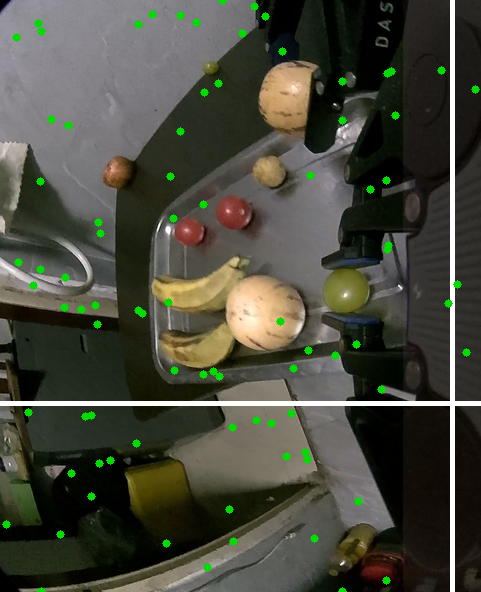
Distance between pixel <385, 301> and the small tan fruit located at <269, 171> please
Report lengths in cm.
13.5
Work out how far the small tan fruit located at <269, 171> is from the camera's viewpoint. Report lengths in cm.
21.5
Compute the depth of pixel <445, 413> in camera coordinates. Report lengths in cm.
4.3
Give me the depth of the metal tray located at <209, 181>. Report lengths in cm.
28.0
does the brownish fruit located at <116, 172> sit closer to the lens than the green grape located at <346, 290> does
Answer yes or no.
No.
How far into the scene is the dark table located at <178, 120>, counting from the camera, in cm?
40.8
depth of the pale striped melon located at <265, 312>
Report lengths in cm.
17.4
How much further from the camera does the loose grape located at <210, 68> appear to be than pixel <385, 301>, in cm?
18.6
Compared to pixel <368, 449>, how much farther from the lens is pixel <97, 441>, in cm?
72.0
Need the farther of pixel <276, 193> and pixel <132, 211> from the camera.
pixel <132, 211>
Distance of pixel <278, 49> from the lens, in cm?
13.2
